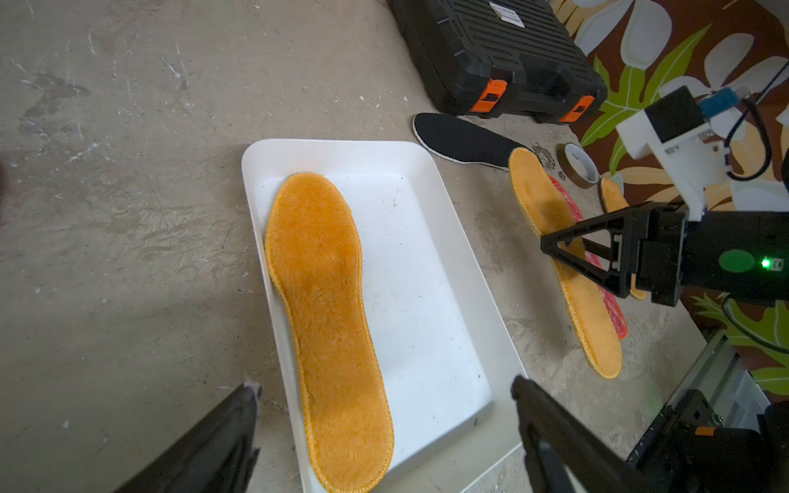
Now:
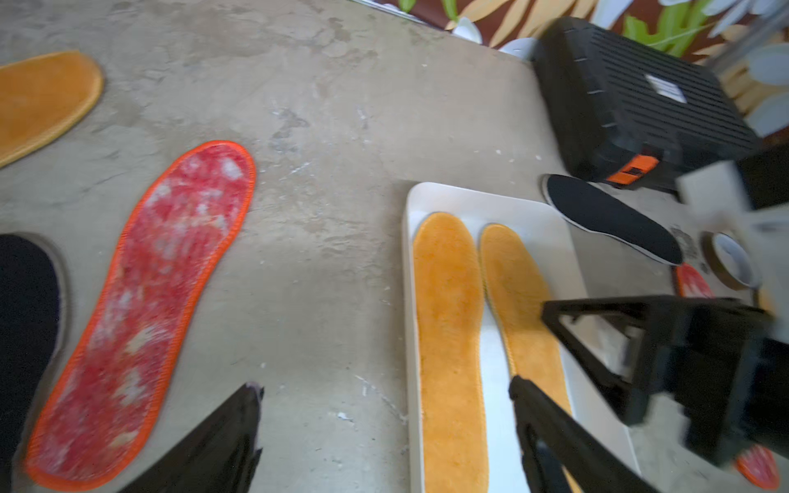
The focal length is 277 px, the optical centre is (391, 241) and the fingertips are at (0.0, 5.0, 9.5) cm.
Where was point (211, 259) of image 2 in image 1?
out of view
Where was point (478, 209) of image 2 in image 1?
[343, 161]
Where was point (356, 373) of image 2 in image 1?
[218, 383]
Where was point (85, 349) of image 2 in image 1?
out of view
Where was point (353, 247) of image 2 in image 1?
[189, 237]
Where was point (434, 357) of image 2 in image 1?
[312, 332]
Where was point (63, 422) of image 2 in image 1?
out of view
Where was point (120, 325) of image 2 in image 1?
out of view
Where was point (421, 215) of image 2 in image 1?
[277, 181]
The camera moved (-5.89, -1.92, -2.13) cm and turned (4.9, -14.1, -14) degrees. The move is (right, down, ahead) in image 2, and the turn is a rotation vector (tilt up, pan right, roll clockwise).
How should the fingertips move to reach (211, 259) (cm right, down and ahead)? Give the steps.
Same point in image 1: out of view, so can't triangulate
Estimated depth ≈ 21.5 cm
Right of the camera = (x - centre x) * depth / focal length = (211 - 391) * 21.5 / 277 = -14.0 cm
Down from the camera = (y - centre y) * depth / focal length = (259 - 241) * 21.5 / 277 = 1.4 cm
From the fingertips = (right, down, depth) - fingertips = (-14.0, 1.4, 21.5) - (0.0, 5.0, 9.5) = (-14.0, -3.6, 12.0) cm
Would closing now pinch that exact spot? no
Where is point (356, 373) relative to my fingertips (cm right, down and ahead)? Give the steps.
Same point in image 1: (218, 383)
Lens distortion: small
With the camera's turn undone = (218, 383) rotated by (-4.9, 14.1, 14) degrees = (268, 359)
Parallax in x = 268 - 356 = -88 px
Pixels from centre = 268 - 391 = -123 px
Depth = (focal length * move right - pixels from centre * move ahead) / parallax = (277 * (-5.89) - (-123) * (-2.13)) / (-88) = (-1631.53 - 261.99) / (-88) = -1893.52 / (-88) = 21.5 cm
Right of the camera ≈ -2.7 cm
Down from the camera ≈ 9.6 cm
From the fingertips = (right, down, depth) - fingertips = (-2.7, 9.6, 21.5) - (0.0, 5.0, 9.5) = (-2.7, 4.6, 12.0) cm
Would closing now pinch that exact spot? no
